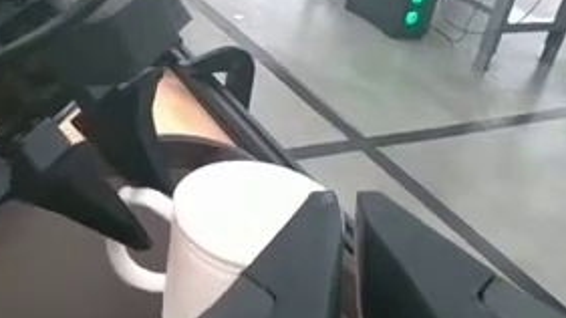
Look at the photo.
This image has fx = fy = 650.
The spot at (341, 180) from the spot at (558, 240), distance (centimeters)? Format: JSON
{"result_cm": 68}

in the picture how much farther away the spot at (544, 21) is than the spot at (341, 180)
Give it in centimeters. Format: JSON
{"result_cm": 130}

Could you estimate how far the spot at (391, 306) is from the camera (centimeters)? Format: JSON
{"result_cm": 9}

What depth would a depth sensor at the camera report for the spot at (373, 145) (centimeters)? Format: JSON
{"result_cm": 225}

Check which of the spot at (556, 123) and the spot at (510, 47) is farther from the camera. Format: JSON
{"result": "spot at (510, 47)"}

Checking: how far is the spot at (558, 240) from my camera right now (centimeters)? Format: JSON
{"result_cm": 199}

